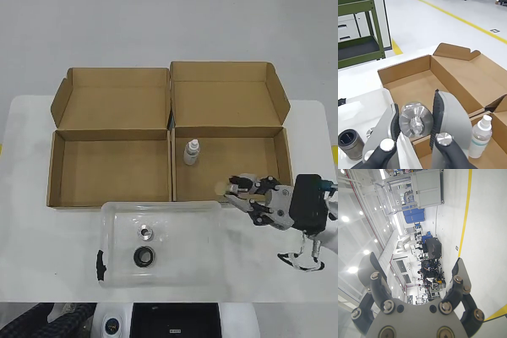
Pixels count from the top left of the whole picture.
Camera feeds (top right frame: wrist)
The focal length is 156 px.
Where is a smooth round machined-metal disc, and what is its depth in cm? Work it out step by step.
Position in the image: (416, 125)
Edge pixels: (399, 120), (433, 120)
Size in pixels = 433 − 399 = 34 px
True size ≈ 2.4 cm
Depth = focal length × true size / size in pixels = 156 × 2.4 / 34 = 11.0 cm
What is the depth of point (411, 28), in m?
2.56
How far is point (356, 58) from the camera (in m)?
1.06
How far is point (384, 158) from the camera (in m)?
0.08
